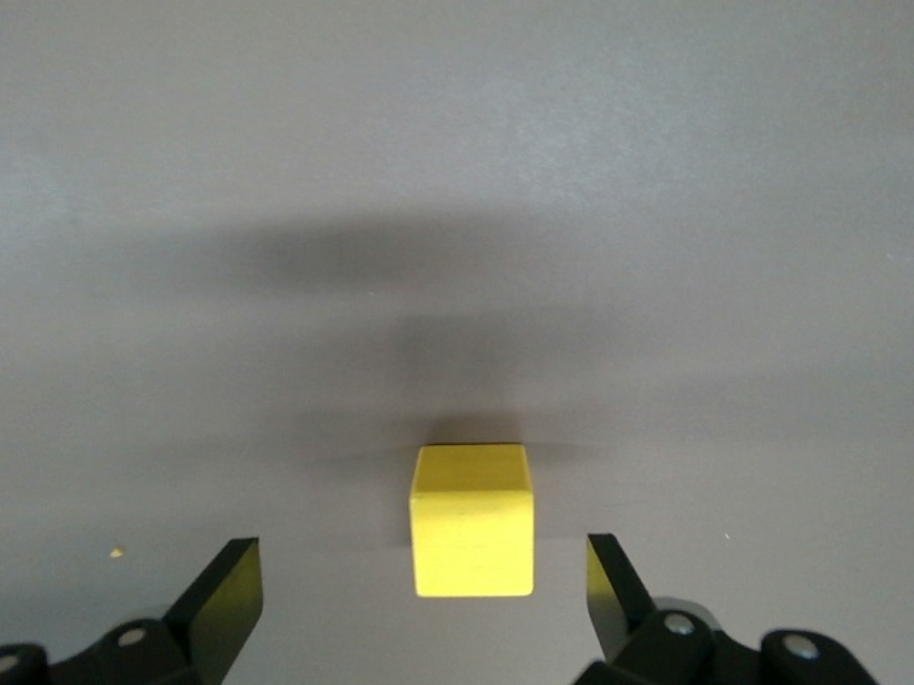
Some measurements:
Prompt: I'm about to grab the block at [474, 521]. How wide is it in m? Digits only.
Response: 0.051

